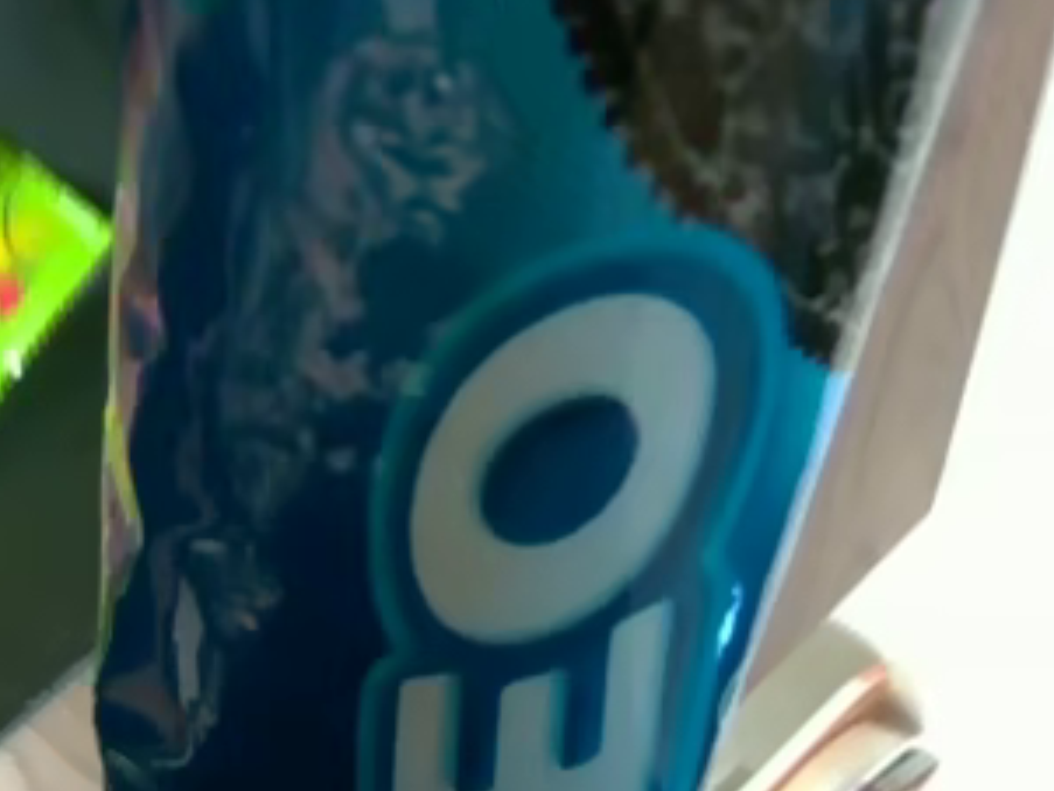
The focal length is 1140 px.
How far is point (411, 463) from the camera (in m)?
0.055
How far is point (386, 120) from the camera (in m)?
0.051
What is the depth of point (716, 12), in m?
0.049
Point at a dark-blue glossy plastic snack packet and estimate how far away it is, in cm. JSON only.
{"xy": [541, 50], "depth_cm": 4.9}
